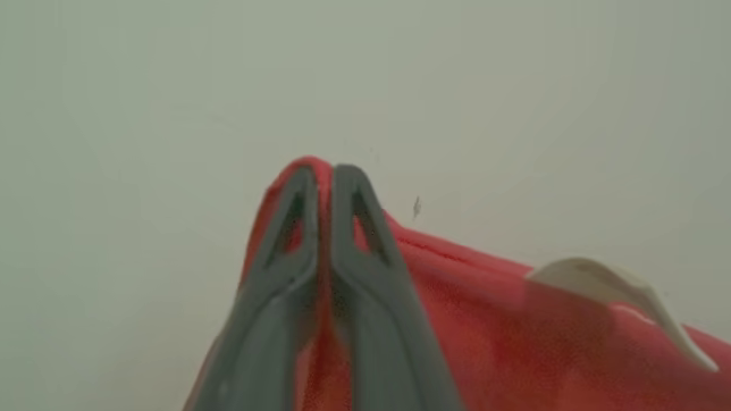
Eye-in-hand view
**Question:** what is distance of pixel x=45, y=24 to the camera
I need it in inches. Answer in a sentence.
**Answer:** In this image, the depth of pixel x=45, y=24 is roughly 8.0 inches.

**Question:** Between pixel x=110, y=351 and pixel x=713, y=60, what's the distance? I need it in inches. Answer in a sentence.
**Answer:** The distance separating pixel x=110, y=351 and pixel x=713, y=60 is roughly 14.9 inches.

**Question:** Looking at this photo, what's the depth of pixel x=713, y=60? I need it in inches. Answer in a sentence.
**Answer:** The estimated depth of pixel x=713, y=60 from the camera is 13.8 inches.

